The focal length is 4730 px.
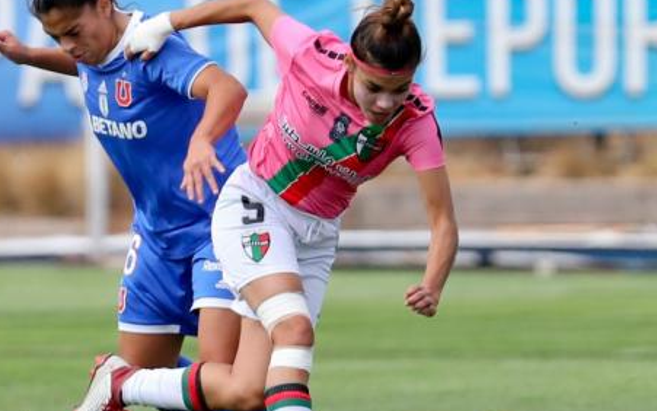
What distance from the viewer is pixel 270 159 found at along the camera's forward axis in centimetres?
1659

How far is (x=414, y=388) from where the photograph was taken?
27837mm

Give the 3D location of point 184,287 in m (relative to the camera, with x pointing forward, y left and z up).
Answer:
(18.04, 0.55, -0.31)

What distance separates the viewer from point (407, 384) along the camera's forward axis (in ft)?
93.1

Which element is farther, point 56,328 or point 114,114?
point 56,328

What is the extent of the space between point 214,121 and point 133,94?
1357 millimetres

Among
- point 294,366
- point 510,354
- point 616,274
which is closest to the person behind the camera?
point 294,366

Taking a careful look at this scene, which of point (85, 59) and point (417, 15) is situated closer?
point (85, 59)

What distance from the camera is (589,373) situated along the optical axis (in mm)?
29723

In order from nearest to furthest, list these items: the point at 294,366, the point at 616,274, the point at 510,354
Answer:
1. the point at 294,366
2. the point at 510,354
3. the point at 616,274

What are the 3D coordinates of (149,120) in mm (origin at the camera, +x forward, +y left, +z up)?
(17603, 667, 317)

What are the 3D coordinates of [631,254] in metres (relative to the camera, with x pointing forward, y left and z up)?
(54.29, -3.47, -0.56)

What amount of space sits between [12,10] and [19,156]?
16.7 ft

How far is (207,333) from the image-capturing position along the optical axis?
1715 centimetres

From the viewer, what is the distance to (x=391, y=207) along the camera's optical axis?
191ft

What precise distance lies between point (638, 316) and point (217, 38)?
1689 cm

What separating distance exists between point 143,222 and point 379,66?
9.83ft

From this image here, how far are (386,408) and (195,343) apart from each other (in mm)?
8861

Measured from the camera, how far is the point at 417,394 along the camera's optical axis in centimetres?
2712

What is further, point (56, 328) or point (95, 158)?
point (95, 158)

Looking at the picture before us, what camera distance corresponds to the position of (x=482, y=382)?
28.5 m

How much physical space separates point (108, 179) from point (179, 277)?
139ft

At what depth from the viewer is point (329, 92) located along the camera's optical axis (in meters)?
16.0
